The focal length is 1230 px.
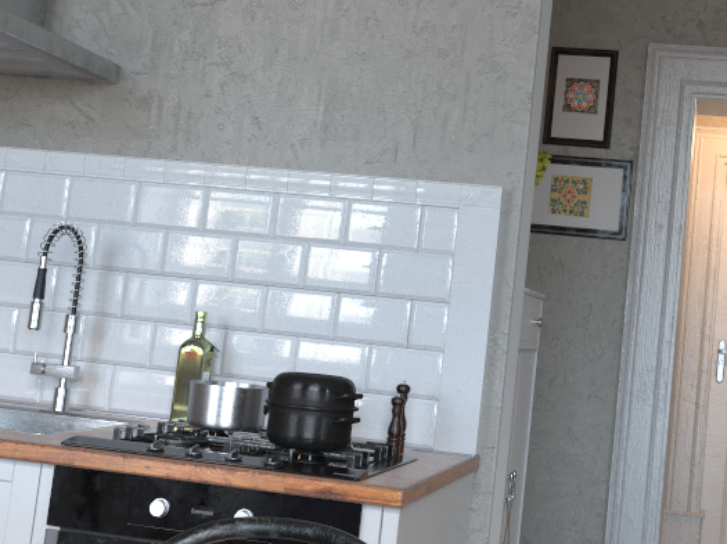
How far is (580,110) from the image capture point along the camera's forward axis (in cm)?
499

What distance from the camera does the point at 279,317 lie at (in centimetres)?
316

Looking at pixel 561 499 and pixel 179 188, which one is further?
pixel 561 499

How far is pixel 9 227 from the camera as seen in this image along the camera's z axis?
3378 millimetres

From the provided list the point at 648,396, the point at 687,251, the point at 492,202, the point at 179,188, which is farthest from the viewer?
the point at 687,251

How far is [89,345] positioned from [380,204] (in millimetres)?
844

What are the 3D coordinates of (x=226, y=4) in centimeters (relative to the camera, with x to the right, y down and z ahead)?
(-36, -71, 330)

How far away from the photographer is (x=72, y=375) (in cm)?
318

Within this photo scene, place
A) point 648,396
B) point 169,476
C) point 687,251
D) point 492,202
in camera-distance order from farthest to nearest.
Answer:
point 687,251, point 648,396, point 492,202, point 169,476

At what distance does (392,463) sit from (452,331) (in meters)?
0.49

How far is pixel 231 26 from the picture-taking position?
130 inches

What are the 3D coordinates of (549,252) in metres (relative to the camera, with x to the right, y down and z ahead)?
(0.76, -0.08, 5.00)

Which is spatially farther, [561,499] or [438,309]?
[561,499]

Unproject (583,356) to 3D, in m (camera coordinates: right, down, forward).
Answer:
(0.89, 0.34, 4.93)

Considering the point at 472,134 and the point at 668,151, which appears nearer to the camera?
the point at 472,134

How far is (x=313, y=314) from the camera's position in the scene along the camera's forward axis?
10.3 feet

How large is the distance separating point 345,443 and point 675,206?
8.99 feet

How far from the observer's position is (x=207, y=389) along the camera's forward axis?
2755mm

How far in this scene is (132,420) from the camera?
123 inches

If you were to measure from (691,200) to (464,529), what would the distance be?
406 centimetres

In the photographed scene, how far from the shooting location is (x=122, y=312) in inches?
129

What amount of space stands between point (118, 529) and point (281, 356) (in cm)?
79

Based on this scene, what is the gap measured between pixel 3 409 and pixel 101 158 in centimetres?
68
